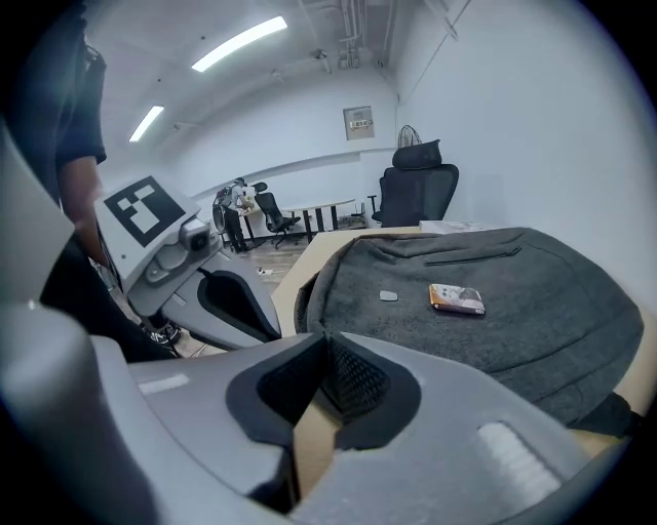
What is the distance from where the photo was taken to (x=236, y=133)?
209.3 cm

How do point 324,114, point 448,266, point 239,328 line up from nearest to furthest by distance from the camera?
point 239,328, point 448,266, point 324,114

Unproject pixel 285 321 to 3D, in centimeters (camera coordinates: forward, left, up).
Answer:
(21.4, 6.2, -9.8)

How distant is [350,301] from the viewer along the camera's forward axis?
172 millimetres

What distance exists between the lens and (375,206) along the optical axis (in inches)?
85.98

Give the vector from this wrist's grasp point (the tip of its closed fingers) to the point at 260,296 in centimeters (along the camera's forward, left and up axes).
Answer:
(3.8, 6.1, 1.2)

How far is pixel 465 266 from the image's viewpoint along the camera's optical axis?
0.197 meters

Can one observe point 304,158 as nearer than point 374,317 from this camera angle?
No

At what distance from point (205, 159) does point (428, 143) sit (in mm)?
3686

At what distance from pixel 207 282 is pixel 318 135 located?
8.775 ft

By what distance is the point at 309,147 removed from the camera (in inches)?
83.90

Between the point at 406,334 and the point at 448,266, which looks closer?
the point at 406,334

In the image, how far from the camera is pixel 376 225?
2.384 meters

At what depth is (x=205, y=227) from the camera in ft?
0.381

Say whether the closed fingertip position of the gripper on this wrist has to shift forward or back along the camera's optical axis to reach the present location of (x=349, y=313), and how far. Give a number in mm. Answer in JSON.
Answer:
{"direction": "forward", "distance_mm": 55}

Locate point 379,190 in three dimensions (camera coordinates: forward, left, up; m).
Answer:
(2.278, -0.809, 1.033)

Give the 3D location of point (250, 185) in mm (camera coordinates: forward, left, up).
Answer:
(2532, 1416, 1294)

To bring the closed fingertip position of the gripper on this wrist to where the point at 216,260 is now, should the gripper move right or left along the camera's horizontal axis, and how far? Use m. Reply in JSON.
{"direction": "left", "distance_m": 0.106}

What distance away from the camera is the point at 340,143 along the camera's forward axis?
204.6 centimetres

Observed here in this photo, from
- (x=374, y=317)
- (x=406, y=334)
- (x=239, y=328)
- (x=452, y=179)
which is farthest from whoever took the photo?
(x=452, y=179)

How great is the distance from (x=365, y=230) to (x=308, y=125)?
243.4 cm

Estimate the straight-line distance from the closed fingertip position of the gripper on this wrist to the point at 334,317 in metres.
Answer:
0.051

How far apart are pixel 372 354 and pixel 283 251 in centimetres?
237.9

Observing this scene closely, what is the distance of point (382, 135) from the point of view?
1902 mm

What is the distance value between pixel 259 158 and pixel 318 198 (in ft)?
4.167

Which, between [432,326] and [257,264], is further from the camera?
[257,264]

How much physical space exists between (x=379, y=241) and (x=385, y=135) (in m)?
2.503
